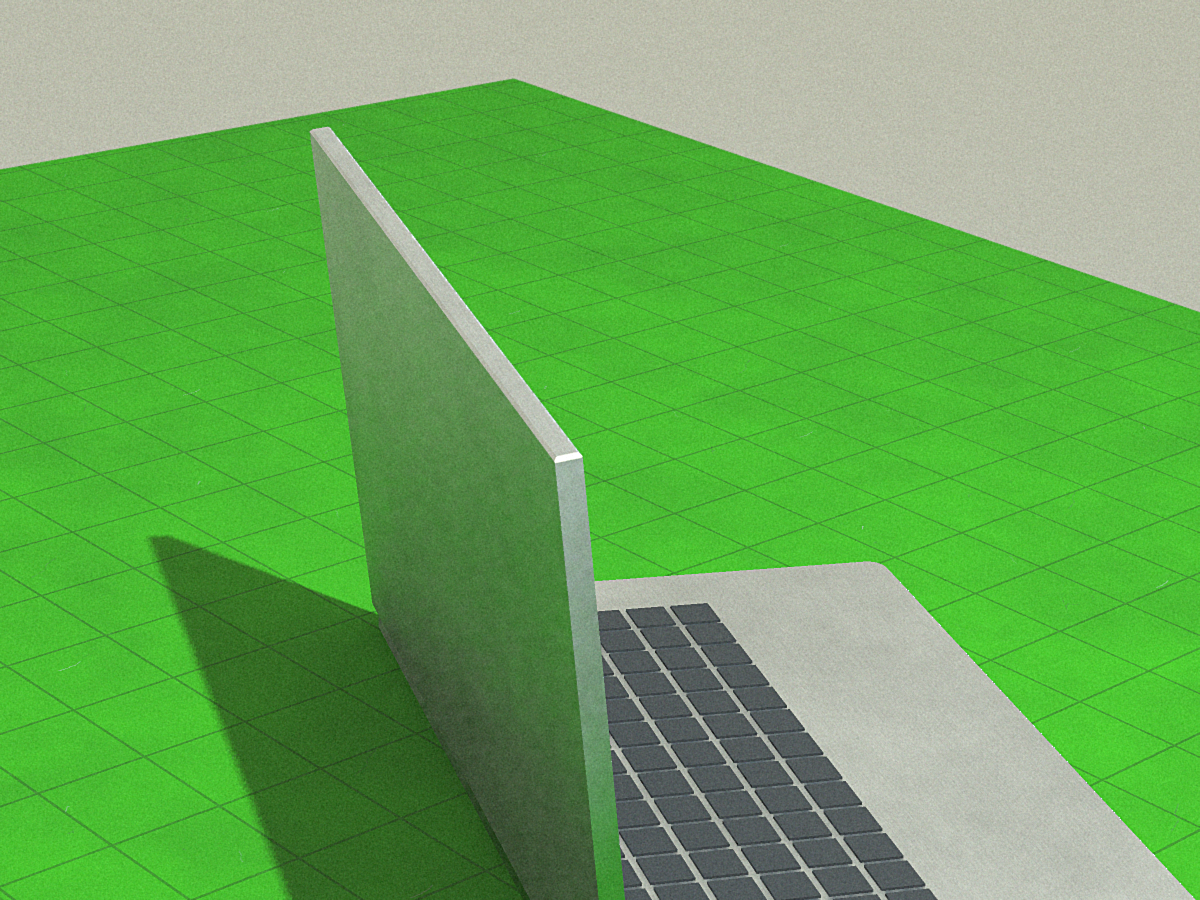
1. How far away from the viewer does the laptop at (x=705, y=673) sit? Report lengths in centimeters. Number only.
110.8
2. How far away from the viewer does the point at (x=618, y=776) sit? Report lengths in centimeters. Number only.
102.7
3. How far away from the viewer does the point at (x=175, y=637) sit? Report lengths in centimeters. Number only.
113.7
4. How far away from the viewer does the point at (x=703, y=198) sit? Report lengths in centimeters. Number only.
173.5
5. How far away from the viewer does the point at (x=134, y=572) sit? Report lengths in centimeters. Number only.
119.1
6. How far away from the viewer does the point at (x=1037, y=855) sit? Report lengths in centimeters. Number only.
99.5
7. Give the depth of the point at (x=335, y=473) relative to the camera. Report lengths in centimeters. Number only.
130.2
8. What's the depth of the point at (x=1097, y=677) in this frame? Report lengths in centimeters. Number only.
115.6
